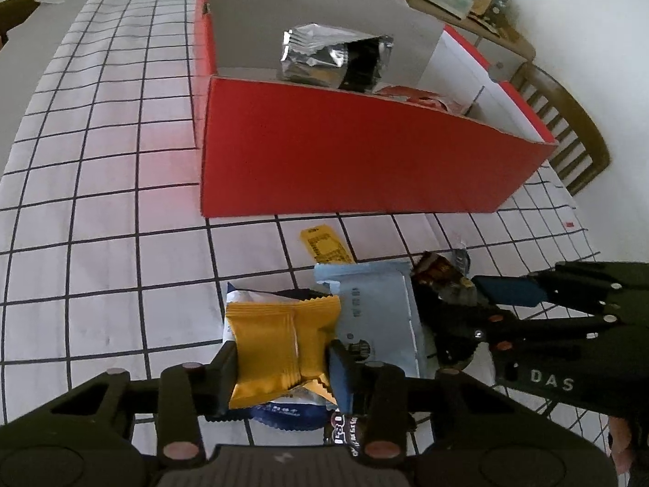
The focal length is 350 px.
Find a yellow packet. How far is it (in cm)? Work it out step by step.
Position in the image: (282, 352)
Endpoints: (281, 300), (286, 393)
Size in pixels = sqrt((286 - 281)**2 + (393 - 300)**2) = 93 px
Actual size ~ 3.8 cm
Depth = focal length * actual size / size in pixels = 350 * 3.8 / 93 = 14.3 cm
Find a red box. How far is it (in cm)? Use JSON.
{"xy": [369, 168], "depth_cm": 20.0}
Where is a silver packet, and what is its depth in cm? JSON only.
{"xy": [337, 60], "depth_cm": 12.8}
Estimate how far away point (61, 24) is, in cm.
33.4
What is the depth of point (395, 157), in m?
0.193
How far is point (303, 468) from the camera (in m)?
0.055
